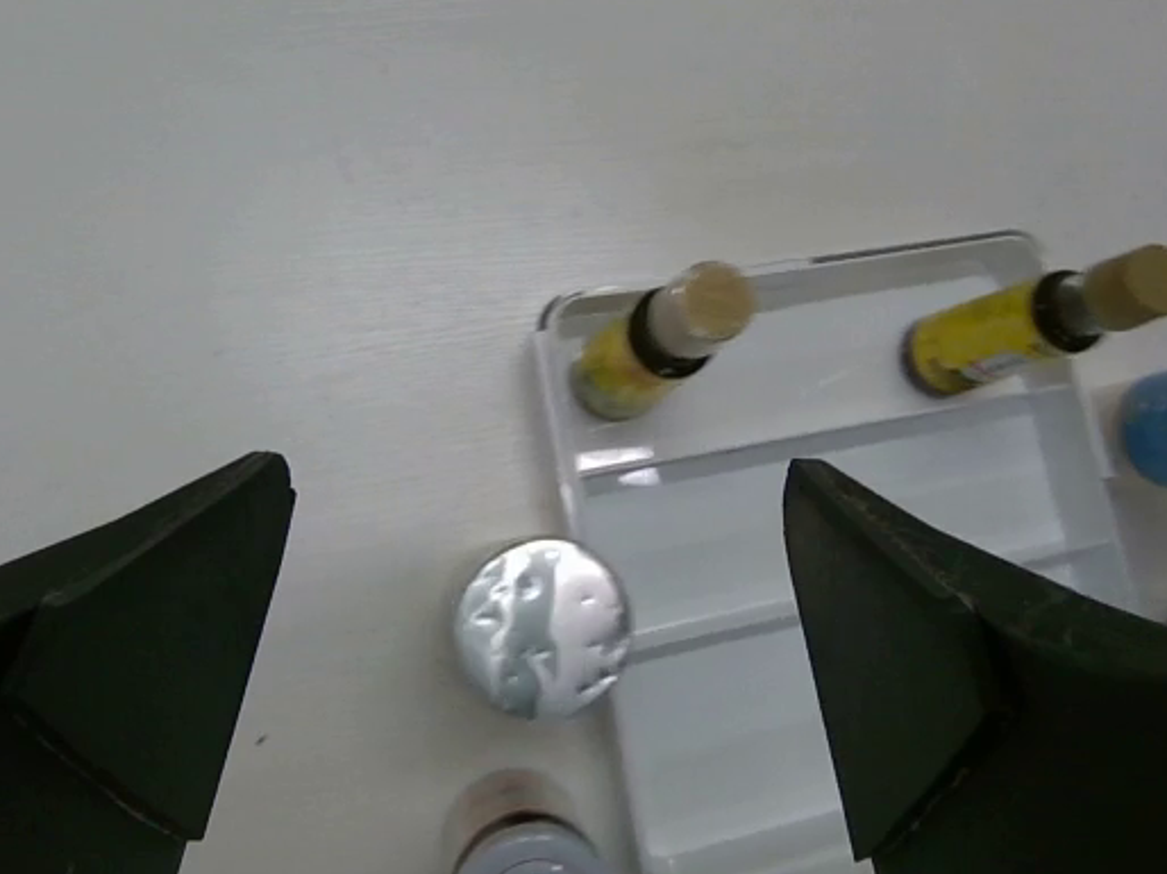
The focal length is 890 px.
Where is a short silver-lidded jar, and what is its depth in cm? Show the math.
Location: (543, 618)
Endpoints: (541, 539), (541, 718)
Size in pixels = 718 - 539 = 179 px
Physical size: about 5.5 cm
Depth = focal length * physical size / size in pixels = 890 * 5.5 / 179 = 27.3 cm
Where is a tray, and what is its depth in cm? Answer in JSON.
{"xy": [668, 491], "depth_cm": 44.1}
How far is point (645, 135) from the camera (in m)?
0.48
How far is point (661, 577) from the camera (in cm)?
43.3
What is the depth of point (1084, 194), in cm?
51.6
